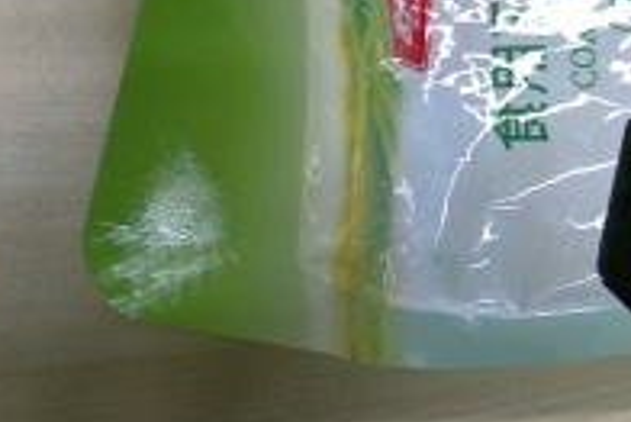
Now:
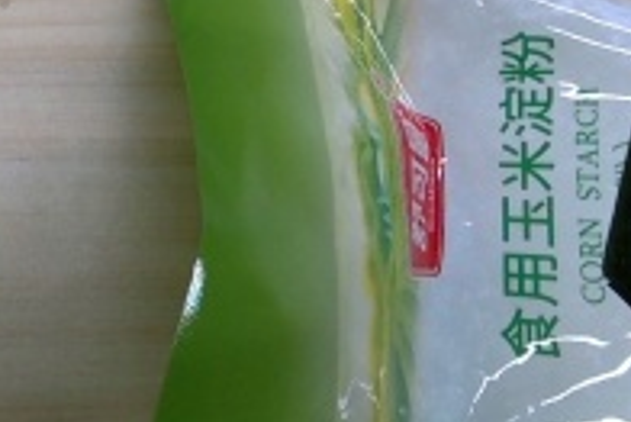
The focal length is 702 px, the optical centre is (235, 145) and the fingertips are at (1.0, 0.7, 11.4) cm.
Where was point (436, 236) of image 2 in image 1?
[421, 32]
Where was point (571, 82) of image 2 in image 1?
out of view
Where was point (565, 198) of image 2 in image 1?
out of view
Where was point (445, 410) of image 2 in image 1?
[430, 197]
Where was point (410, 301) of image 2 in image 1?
[391, 87]
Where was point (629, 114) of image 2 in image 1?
out of view
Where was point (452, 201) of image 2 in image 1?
out of view
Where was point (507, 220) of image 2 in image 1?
[495, 12]
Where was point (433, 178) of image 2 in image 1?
out of view
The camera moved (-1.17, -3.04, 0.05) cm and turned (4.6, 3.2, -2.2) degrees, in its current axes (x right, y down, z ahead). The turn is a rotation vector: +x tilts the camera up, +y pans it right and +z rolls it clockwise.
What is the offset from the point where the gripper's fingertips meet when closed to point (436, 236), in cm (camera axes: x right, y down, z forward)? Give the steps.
In image 1: (421, 32)
Lens distortion: small
Corrected for the turn = (421, 32) rotated by (-4.6, -3.2, 2.2) degrees = (381, 97)
Parallax in y = 97 - 236 = -139 px
Pixels from centre = 97 - 145 = -48 px
Depth = (focal length · move down - pixels from centre · move ahead) / parallax = (702 · (-3.04) - (-48) · 0.05) / (-139) = (-2134.08 - (-2.4)) / (-139) = -2131.68 / (-139) = 15.3 cm
Right of the camera = (x - centre x) · depth / focal length = (436 - 235) · 15.3 / 702 = 4.4 cm
Down from the camera = (y - centre y) · depth / focal length = (236 - 145) · 15.3 / 702 = 2.0 cm
From the fingertips = (right, down, depth) - fingertips = (4.4, 2.0, 15.3) - (1.0, 0.7, 11.4) = (3.4, 1.3, 3.9) cm
Would closing now pinch that exact spot? no
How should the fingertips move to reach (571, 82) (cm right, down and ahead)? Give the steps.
In image 1: out of view, so can't triangulate
Depth ≈ 15.8 cm
Right of the camera = (x - centre x) · depth / focal length = (571 - 235) · 15.8 / 702 = 7.6 cm
Down from the camera = (y - centre y) · depth / focal length = (82 - 145) · 15.8 / 702 = -1.4 cm
From the fingertips = (right, down, depth) - fingertips = (7.6, -1.4, 15.8) - (1.0, 0.7, 11.4) = (6.6, -2.1, 4.4) cm
Would closing now pinch that exact spot? no
